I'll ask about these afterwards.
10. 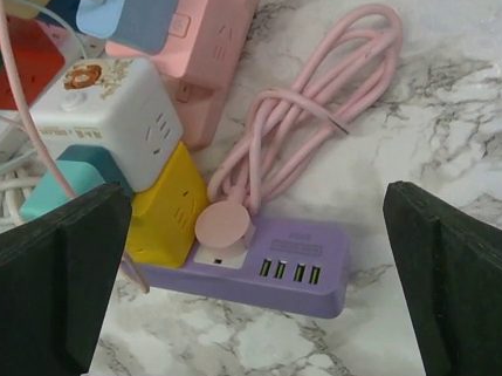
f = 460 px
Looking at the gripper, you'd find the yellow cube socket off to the left in this shot.
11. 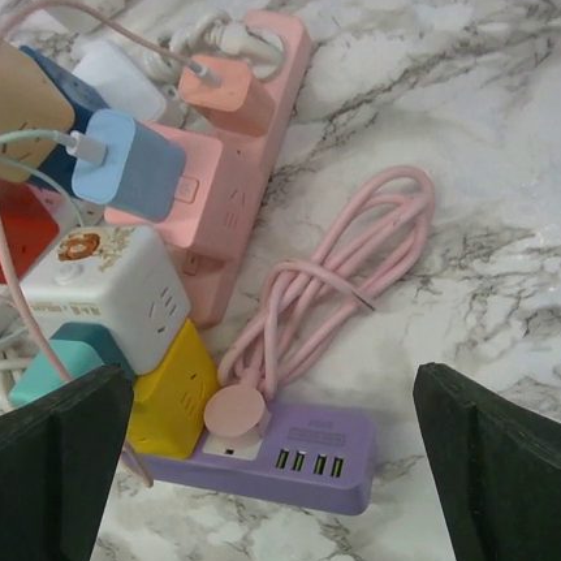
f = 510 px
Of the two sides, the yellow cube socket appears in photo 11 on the left.
